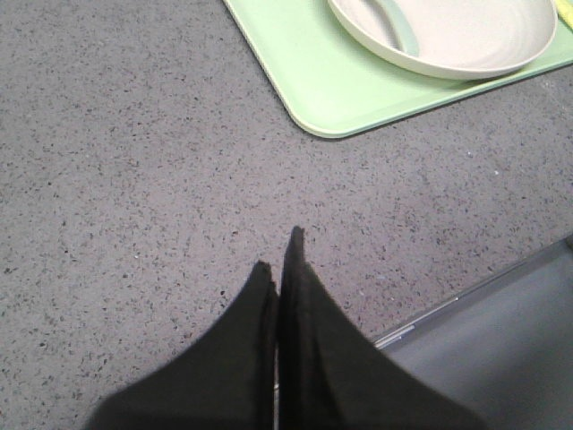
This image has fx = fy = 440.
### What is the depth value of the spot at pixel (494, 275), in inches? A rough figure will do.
~12 inches

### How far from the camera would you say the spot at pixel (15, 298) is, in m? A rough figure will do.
~0.26 meters

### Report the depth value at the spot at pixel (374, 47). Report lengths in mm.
~370 millimeters

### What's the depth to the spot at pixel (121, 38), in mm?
~372 millimeters

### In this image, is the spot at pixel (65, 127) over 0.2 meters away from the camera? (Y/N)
Y

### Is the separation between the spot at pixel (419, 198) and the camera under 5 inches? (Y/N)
N

